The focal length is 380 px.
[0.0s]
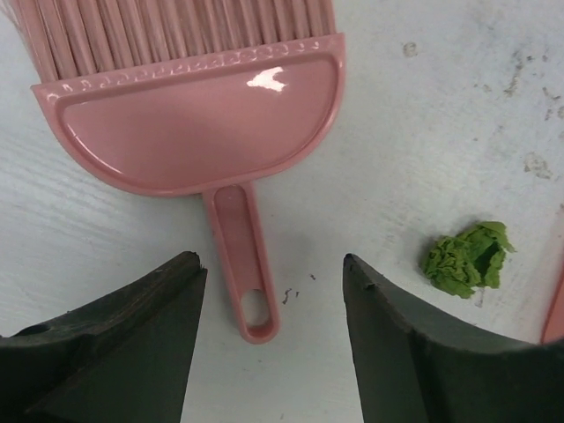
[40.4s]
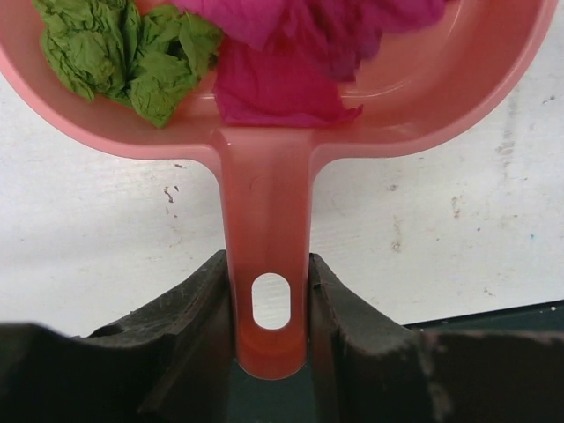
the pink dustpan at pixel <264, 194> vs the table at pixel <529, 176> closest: The pink dustpan.
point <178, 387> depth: 6.3 centimeters.
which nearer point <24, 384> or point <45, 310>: Point <24, 384>.
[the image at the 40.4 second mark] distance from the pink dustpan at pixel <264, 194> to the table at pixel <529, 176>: 16.3 centimeters.
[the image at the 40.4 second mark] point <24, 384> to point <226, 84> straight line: 9.6 centimeters.
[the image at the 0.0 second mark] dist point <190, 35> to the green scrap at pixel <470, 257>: 17.0 centimeters.
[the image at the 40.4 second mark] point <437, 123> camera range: 10.2 centimeters.
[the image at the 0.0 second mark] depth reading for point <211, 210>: 16.7 centimeters.
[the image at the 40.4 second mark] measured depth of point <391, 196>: 20.0 centimeters.
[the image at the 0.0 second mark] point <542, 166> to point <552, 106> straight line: 3.2 centimeters.
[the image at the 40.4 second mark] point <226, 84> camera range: 11.2 centimeters.
